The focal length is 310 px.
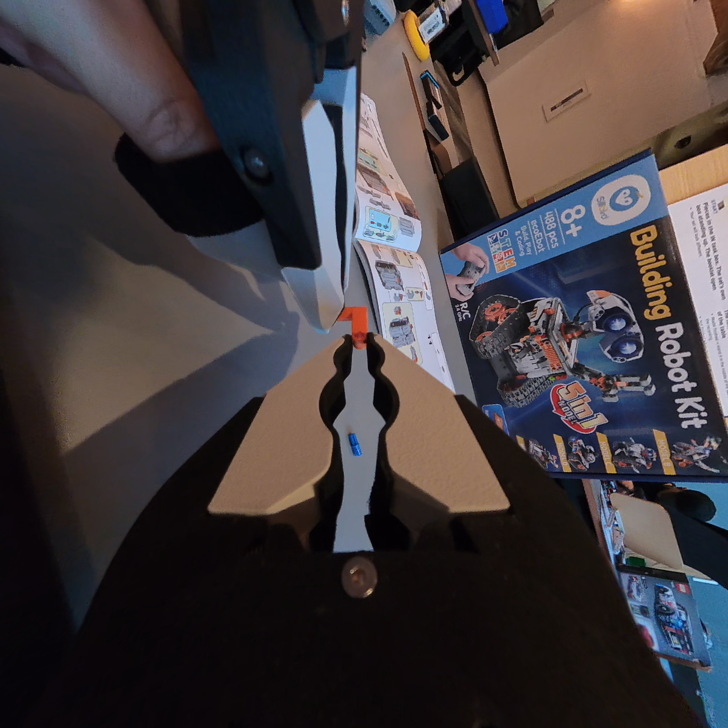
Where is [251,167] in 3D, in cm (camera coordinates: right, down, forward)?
(-2.5, -4.4, 6.8)

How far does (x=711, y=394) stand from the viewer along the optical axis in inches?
11.20

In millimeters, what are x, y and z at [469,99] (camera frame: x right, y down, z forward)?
(1705, -4285, 4949)

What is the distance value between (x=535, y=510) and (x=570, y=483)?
1.970 m

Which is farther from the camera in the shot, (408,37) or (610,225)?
(408,37)

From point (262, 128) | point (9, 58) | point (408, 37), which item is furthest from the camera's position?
point (408, 37)

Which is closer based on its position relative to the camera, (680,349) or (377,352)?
(377,352)

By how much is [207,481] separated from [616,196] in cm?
41.9

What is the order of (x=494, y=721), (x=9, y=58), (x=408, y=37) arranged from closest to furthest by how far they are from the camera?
1. (x=494, y=721)
2. (x=9, y=58)
3. (x=408, y=37)

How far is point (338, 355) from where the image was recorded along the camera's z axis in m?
0.118

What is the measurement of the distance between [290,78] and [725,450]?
0.439m

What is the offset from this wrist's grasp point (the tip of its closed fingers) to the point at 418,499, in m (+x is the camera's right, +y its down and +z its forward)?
(0.013, 0.043, -0.086)

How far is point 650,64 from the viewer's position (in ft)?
16.262

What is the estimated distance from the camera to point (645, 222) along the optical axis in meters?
0.295

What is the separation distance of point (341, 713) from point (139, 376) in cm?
13.4

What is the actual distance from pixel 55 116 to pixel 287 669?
0.200m

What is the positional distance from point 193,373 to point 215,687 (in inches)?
5.04

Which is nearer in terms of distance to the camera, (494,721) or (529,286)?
(494,721)

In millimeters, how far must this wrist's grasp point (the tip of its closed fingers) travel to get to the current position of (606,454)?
351

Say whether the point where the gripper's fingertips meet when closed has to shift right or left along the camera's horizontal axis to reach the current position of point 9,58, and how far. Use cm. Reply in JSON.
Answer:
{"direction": "left", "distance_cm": 9.8}

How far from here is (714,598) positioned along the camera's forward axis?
3195 mm

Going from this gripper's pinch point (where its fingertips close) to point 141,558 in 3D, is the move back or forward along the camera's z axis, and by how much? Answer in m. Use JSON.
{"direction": "back", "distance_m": 0.097}

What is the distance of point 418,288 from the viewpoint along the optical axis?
13.31 inches

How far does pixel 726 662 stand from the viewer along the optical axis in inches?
128.18

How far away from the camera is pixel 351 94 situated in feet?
0.350

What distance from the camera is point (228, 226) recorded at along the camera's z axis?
0.093 m

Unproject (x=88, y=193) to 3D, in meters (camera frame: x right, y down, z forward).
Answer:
(-0.115, -0.071, 0.127)
